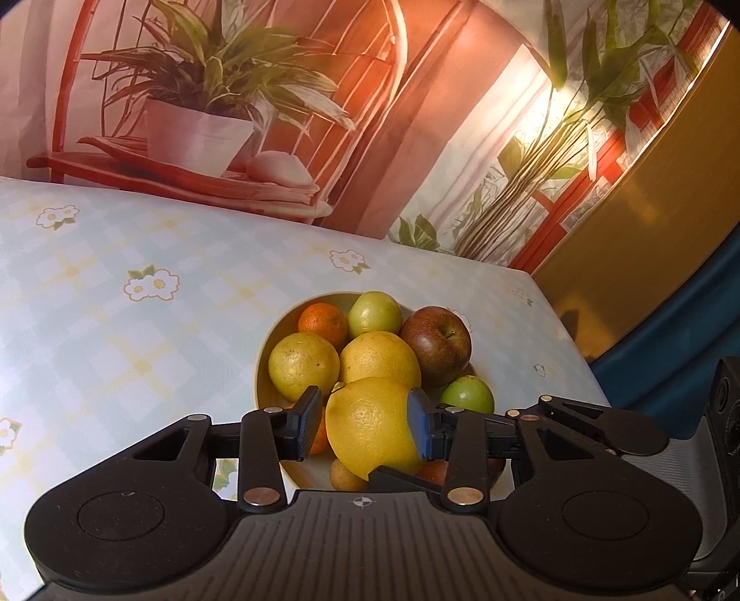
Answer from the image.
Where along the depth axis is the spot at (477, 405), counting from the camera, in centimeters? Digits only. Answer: 24.2
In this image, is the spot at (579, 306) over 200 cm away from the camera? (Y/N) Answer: N
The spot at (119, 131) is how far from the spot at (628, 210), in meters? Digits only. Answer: 0.890
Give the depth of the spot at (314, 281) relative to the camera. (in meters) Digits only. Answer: 0.319
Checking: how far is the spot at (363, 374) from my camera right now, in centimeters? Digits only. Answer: 21.4
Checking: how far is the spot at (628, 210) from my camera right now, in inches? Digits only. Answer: 21.5
